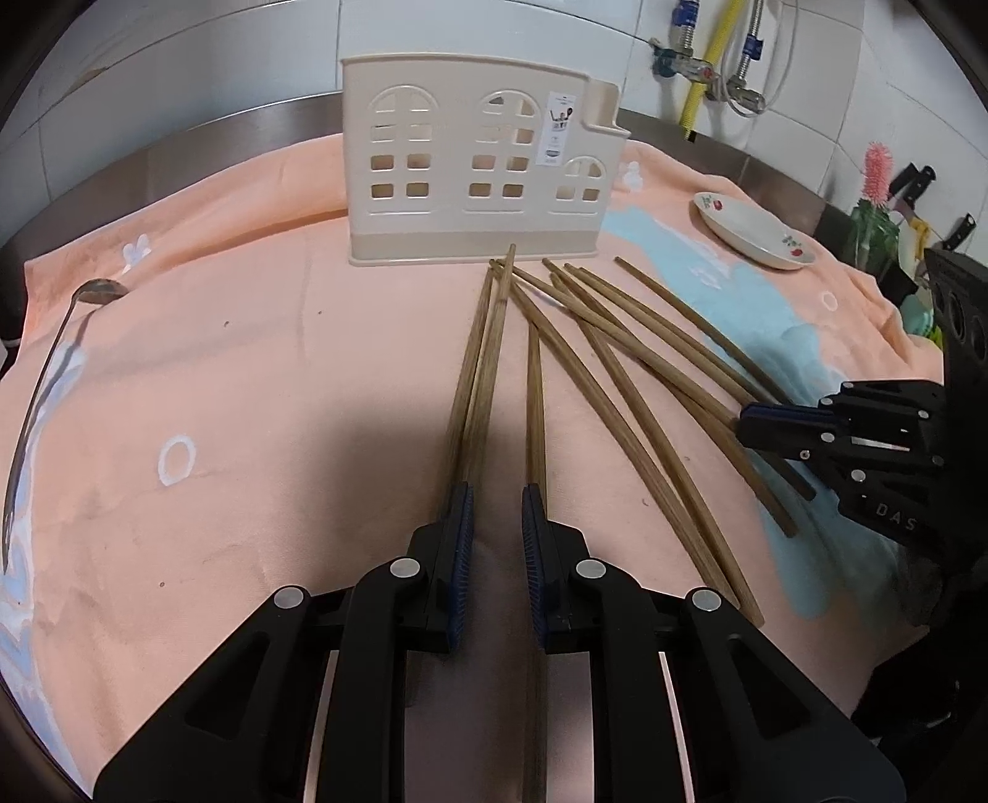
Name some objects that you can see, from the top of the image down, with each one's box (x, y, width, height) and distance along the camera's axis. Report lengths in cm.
- white plastic basket: [343, 54, 286, 211]; 19.4 cm
- white plate: [693, 192, 123, 79]; 41.7 cm
- wooden chopstick: [460, 244, 56, 244]; 15.8 cm
- wooden chopstick: [614, 257, 179, 147]; 21.2 cm
- wooden chopstick: [564, 263, 208, 143]; 19.7 cm
- wooden chopstick: [514, 267, 221, 160]; 19.5 cm
- wooden chopstick: [435, 269, 59, 250]; 15.8 cm

